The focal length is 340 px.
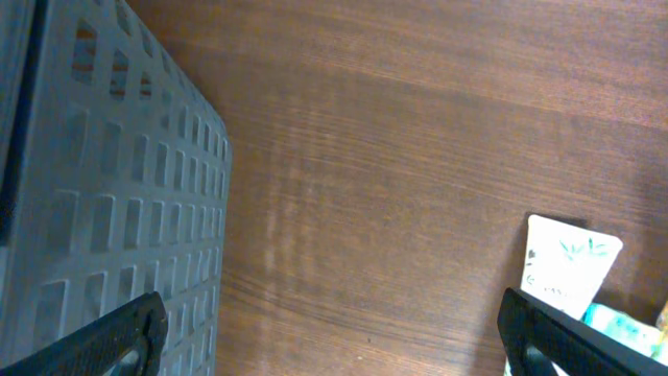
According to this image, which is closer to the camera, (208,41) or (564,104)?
(564,104)

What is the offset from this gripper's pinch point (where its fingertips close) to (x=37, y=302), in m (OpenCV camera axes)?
(-0.105, 0.007, 0.024)

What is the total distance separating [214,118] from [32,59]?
0.685 feet

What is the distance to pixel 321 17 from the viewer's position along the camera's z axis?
0.395m

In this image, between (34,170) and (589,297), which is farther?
(589,297)

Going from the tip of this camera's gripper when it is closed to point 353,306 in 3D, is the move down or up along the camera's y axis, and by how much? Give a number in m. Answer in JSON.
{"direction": "down", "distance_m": 0.089}

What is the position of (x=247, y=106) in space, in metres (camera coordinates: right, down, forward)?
(-0.101, -0.095, 0.390)

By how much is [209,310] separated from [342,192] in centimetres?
17.9

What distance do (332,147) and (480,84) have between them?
17.6cm

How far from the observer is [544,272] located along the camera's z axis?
0.328 m

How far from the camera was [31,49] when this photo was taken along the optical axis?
116 mm

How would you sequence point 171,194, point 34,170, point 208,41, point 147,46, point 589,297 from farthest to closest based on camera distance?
point 208,41 → point 589,297 → point 171,194 → point 147,46 → point 34,170

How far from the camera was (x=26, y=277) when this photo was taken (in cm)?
11.5

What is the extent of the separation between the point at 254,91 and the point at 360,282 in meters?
0.245

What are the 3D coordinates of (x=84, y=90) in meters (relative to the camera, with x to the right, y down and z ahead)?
(-0.104, -0.041, 0.138)

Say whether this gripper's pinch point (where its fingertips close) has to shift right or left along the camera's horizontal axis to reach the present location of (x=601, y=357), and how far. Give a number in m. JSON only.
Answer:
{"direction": "right", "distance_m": 0.050}

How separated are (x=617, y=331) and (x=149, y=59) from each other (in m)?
0.428

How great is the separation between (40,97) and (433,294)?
0.337 m

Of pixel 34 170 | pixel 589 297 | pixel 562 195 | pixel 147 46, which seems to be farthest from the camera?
pixel 562 195

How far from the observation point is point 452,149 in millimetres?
362

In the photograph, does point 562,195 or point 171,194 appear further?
point 562,195

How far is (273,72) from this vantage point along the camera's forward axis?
0.392 meters

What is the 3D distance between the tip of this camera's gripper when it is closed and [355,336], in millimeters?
281

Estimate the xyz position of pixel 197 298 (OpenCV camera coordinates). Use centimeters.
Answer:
(-11.9, 9.4, 29.0)

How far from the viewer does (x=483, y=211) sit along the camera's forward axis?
35.2cm

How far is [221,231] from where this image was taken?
1.190 feet

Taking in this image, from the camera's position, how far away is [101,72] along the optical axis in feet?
0.492
